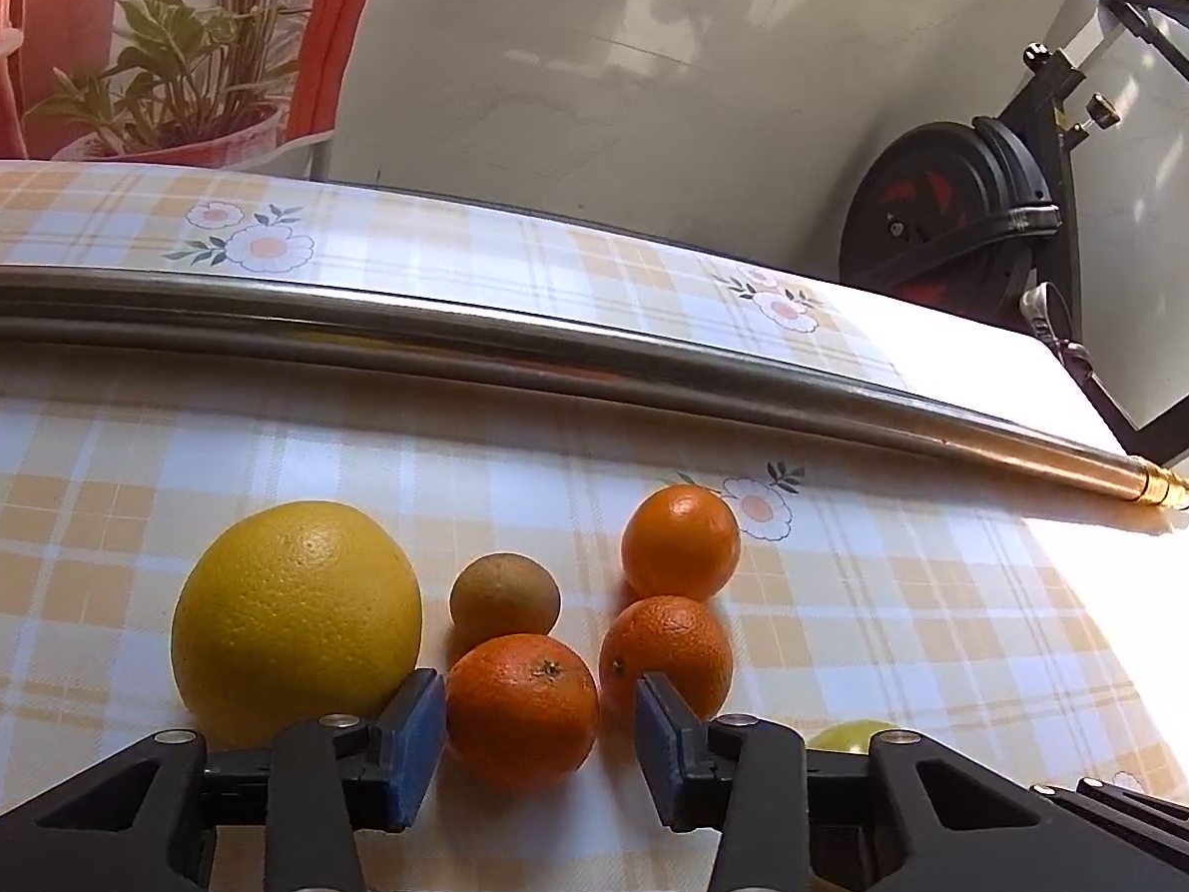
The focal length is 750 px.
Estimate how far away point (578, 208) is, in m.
1.39
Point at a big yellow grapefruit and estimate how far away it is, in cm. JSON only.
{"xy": [297, 615], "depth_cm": 13.9}
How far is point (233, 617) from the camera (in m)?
0.14
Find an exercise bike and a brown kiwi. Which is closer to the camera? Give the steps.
Exercise bike: pixel (969, 216), depth ≈ 99.2 cm
Brown kiwi: pixel (505, 600), depth ≈ 19.1 cm
Depths: 19.1 < 99.2
Closer to the camera: brown kiwi
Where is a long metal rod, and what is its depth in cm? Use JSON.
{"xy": [450, 326], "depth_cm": 25.2}
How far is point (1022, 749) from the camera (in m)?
0.23
